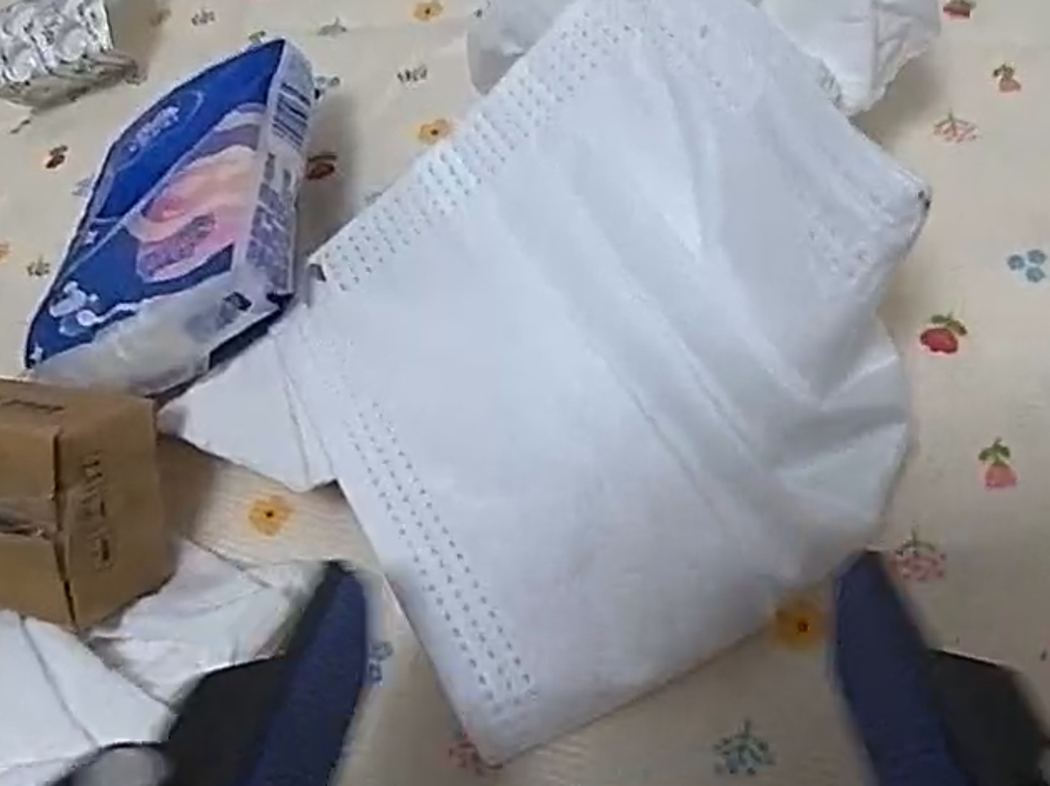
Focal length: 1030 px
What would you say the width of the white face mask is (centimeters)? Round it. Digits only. 9
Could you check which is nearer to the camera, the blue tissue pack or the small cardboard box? small cardboard box
